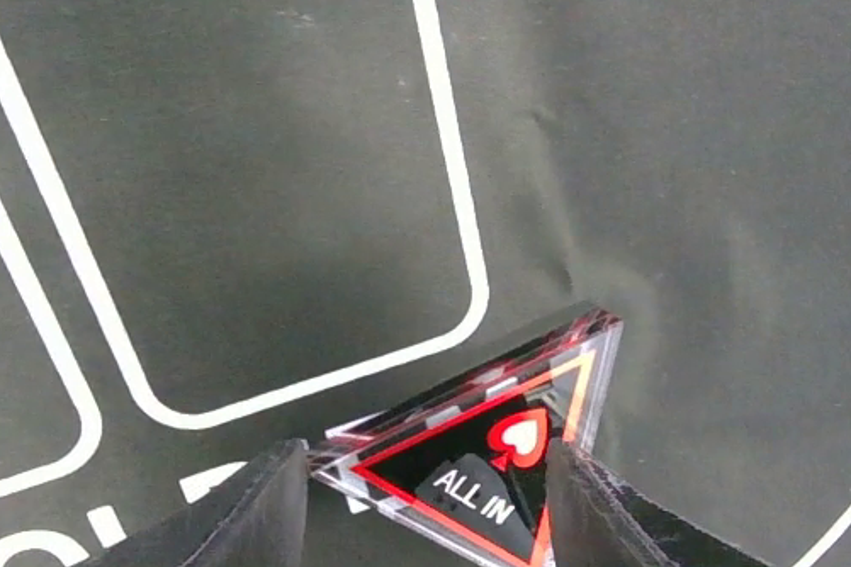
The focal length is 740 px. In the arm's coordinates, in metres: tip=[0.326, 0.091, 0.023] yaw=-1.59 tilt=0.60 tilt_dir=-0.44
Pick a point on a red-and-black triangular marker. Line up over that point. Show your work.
Red-and-black triangular marker: at (437, 460)
Going straight down, the gripper lands at: (410, 477)
Error right in the image ≈ 0.006 m
Error up in the image ≈ 0.003 m
Image right, in the arm's axes = (cos(yaw), sin(yaw)) = (cos(-1.59), sin(-1.59)) = (-0.019, -1.000)
Image up, in the arm's axes = (-sin(yaw), cos(yaw)) = (1.000, -0.019)
Move = error right × image right + error up × image up = 0.006 × (-0.019, -1.000) + 0.003 × (1.000, -0.019) = (0.003, -0.006) m
New position = tip + move = (0.326, 0.091) + (0.003, -0.006) = (0.329, 0.085) m
Length of the move = √(0.003² + (-0.006)²) = 0.007 m
Already lined up (within 0.02 m)? 0.007 < 0.02, so yes
